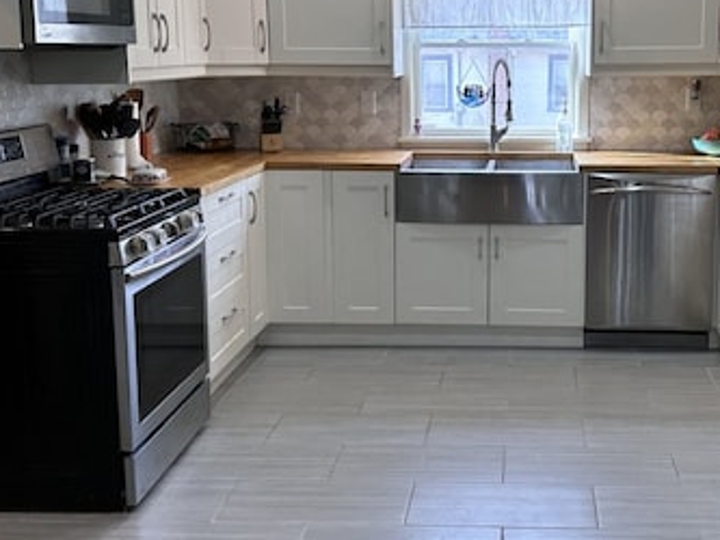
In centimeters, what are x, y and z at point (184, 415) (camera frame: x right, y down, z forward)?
(-60, 50, 337)

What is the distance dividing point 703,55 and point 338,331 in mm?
2193

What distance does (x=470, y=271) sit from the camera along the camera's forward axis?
4258 mm

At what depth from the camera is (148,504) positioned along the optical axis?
306 cm

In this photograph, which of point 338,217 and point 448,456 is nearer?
point 448,456

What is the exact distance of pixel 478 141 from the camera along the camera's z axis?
4742mm

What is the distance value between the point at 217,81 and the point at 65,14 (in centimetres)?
192

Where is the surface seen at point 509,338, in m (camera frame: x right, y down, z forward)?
(0.72, 0.33, 4.34)

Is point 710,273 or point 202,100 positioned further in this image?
point 202,100

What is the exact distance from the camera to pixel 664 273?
4067 mm

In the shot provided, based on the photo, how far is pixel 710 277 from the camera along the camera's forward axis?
4031mm

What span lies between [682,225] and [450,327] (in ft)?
3.91

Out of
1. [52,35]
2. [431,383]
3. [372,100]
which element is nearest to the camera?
[52,35]

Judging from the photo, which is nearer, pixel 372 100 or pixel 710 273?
pixel 710 273

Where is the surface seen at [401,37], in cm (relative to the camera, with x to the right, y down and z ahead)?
(21, -120, 463)

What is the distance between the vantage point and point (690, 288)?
406 centimetres

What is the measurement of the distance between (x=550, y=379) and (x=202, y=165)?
1846 millimetres

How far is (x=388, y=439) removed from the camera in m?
3.42

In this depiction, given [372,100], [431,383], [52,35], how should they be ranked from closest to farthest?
[52,35] → [431,383] → [372,100]

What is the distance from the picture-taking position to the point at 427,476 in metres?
3.12

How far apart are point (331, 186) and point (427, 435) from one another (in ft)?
4.48

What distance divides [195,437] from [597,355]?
6.03 feet

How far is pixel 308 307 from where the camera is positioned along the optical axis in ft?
14.6
